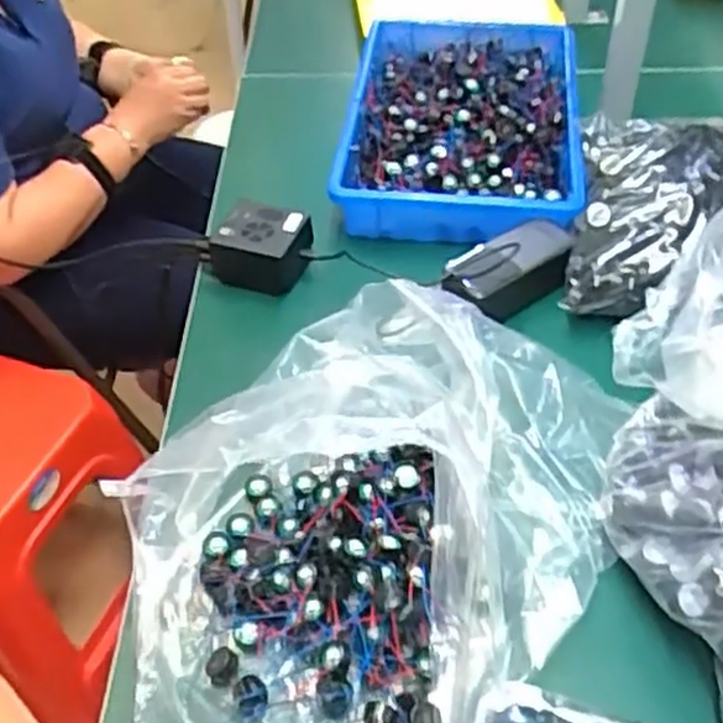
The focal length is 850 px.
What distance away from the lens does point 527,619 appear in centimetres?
54.4

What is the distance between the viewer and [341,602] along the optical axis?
1.771ft

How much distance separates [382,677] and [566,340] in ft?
1.315

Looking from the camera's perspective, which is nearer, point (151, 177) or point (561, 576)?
point (561, 576)

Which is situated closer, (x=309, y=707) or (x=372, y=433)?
(x=372, y=433)

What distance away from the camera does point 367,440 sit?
18.52 inches

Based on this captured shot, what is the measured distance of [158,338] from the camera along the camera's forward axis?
1.105 meters

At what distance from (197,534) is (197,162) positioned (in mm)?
914

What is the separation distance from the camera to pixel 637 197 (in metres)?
0.773

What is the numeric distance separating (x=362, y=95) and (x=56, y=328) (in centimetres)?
49.6

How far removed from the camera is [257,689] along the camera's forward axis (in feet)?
1.743

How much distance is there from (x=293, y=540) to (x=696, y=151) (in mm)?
512

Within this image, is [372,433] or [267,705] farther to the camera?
[267,705]

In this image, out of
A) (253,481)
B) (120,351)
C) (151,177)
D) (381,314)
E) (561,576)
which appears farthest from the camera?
(151,177)

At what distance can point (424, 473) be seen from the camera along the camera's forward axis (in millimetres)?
595

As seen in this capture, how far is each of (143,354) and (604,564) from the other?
778 mm

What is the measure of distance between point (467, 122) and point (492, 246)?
0.242 meters

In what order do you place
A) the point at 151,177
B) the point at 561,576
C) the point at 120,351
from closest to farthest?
the point at 561,576, the point at 120,351, the point at 151,177

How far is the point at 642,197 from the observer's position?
2.521ft

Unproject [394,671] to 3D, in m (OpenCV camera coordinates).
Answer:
(0.021, 0.197, 0.528)

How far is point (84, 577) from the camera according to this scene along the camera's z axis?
5.411ft

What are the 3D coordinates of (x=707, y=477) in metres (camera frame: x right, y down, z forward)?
(0.228, 0.076, 0.546)

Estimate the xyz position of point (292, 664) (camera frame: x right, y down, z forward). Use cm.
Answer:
(-4.5, 19.6, 54.0)
